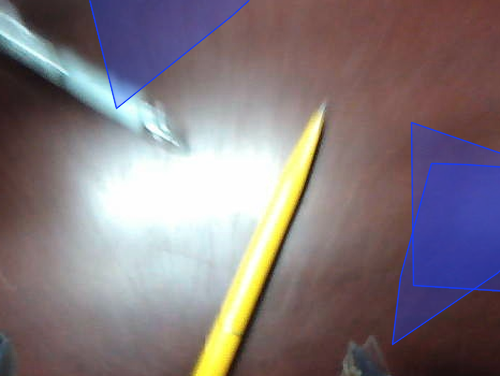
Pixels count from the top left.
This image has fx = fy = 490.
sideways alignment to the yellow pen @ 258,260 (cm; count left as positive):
-2.0
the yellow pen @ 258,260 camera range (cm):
16.4
